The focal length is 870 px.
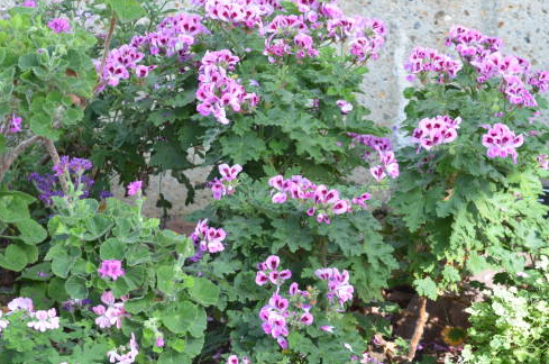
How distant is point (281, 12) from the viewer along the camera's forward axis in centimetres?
333

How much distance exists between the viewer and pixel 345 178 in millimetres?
3624

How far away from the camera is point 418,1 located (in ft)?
14.7

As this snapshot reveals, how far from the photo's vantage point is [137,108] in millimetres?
3358

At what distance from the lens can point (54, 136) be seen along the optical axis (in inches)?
101

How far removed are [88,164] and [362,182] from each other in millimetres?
1740

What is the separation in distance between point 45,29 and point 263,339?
3.75ft

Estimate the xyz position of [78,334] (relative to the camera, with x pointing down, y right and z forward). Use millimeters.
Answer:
(422, -545, 2404)

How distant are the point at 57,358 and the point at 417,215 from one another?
1412mm

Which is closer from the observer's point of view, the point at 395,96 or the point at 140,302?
the point at 140,302

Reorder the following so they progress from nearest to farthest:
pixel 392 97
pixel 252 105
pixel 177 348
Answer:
pixel 177 348 < pixel 252 105 < pixel 392 97

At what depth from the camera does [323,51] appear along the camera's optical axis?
10.6ft

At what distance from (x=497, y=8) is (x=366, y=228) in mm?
2217

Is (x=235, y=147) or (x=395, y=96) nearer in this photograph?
(x=235, y=147)

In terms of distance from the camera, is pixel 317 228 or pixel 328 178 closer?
pixel 317 228

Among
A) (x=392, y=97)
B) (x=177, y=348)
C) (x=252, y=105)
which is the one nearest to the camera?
(x=177, y=348)

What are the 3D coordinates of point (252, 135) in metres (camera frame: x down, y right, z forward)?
(-0.16, -0.08, 3.01)

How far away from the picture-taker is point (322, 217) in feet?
8.67

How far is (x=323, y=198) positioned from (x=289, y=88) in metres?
0.62

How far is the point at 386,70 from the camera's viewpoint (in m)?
4.50

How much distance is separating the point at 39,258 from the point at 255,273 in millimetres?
1062

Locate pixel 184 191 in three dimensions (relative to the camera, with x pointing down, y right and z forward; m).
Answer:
(0.05, -0.45, 4.39)

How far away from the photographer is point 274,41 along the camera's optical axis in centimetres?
312
